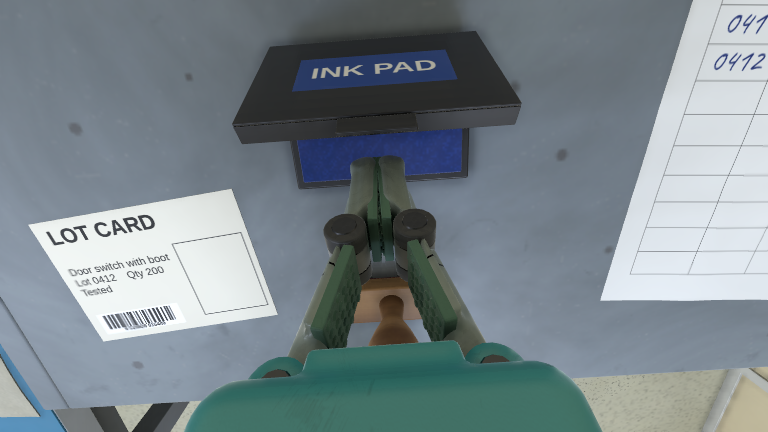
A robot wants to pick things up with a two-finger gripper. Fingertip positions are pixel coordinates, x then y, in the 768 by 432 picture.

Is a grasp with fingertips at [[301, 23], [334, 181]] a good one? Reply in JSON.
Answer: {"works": true}

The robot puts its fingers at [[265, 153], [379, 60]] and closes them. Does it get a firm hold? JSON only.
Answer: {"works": false, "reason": "slips"}

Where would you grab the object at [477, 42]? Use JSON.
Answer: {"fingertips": [[353, 30], [373, 163]]}

